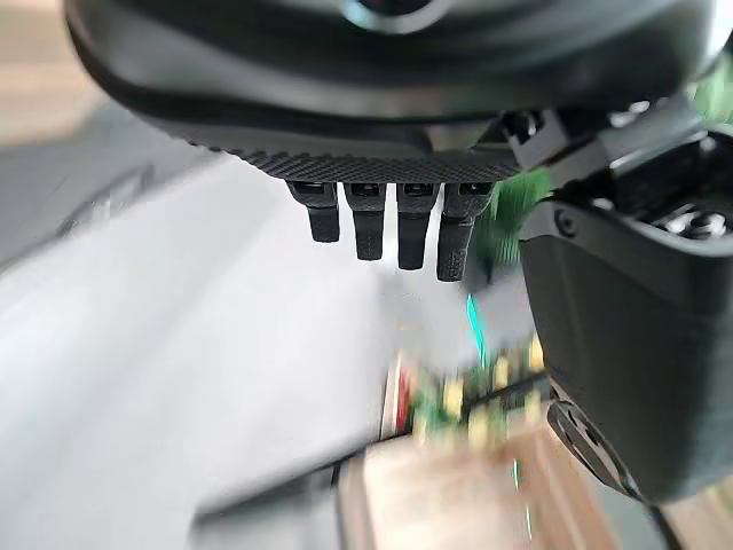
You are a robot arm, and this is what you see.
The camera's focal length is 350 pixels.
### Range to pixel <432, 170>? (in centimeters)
7.2

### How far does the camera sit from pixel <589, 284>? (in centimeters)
6.4

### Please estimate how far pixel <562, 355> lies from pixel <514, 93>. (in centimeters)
6.1

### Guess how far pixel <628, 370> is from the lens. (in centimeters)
6.5

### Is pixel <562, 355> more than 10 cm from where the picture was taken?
no

